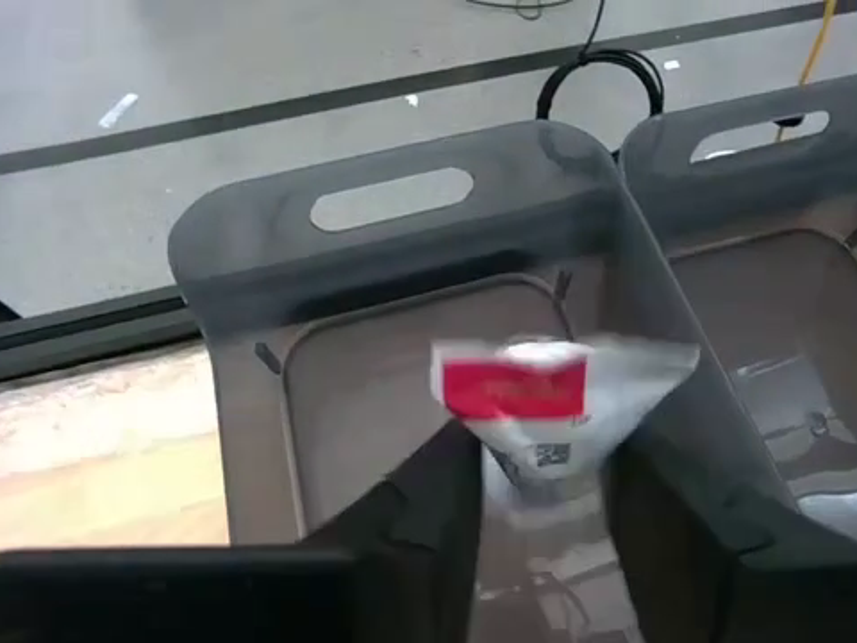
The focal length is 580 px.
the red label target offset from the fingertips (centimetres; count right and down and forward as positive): [-0.9, -2.3, -3.1]
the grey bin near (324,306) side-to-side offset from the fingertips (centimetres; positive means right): -7.8
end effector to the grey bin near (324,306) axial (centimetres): 13.2
